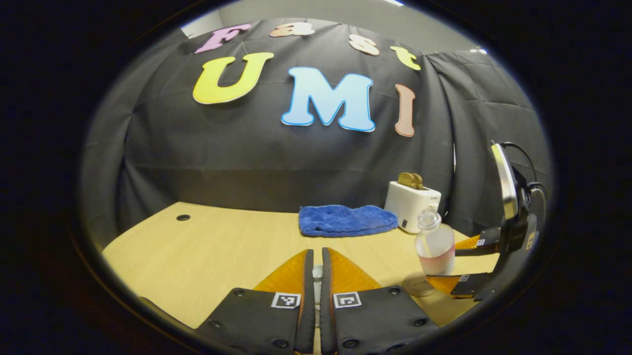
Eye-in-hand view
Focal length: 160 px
Depth of point column 278, row 164 from the viewer? Roughly is fine. 57 centimeters.
Point to the blue cloth, then give the depth in cm. column 346, row 220, 53 centimeters
Q: distance between point column 408, row 104 and point column 275, row 178? Roughly is fine. 78 centimeters.
